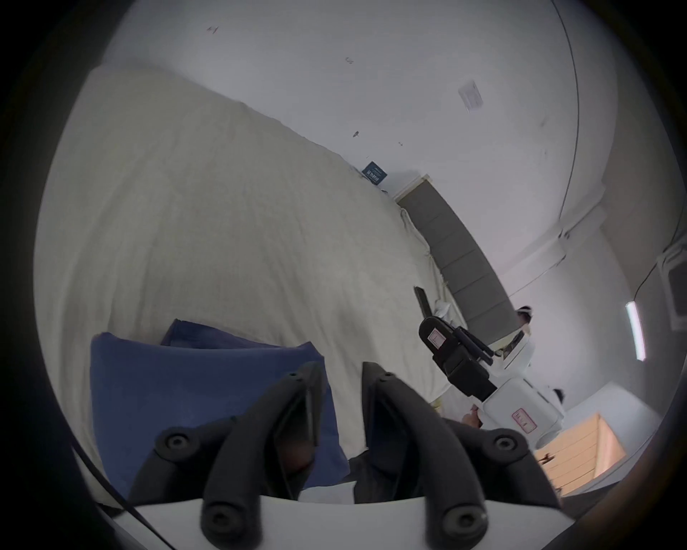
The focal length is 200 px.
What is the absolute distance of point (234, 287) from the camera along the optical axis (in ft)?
0.783

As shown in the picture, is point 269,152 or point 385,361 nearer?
point 385,361

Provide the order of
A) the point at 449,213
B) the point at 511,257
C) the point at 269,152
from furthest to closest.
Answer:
the point at 511,257
the point at 449,213
the point at 269,152

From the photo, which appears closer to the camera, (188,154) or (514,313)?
(188,154)

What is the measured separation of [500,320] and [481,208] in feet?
5.330

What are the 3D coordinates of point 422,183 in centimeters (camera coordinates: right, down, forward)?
(57.2, -66.5, 130.9)

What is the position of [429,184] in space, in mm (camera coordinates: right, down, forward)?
(608, -651, 1275)

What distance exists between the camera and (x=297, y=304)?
0.302m

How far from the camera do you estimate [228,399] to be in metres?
0.145

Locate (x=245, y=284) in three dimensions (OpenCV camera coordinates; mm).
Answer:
(-132, 11, 253)

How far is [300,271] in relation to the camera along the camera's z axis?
34.5 centimetres

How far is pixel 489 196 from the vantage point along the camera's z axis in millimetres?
1709

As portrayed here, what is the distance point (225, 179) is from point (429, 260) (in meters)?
1.032

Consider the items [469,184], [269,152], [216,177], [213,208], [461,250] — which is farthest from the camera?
[469,184]

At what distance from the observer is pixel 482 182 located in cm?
153.1

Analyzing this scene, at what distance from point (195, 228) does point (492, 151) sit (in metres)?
2.052

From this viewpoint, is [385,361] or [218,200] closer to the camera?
[218,200]

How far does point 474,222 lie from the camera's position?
2060 millimetres

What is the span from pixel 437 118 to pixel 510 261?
254.5 cm

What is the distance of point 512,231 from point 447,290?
1.987m

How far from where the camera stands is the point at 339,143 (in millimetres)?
1035

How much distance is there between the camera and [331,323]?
1.101 feet

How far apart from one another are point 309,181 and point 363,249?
0.265 meters
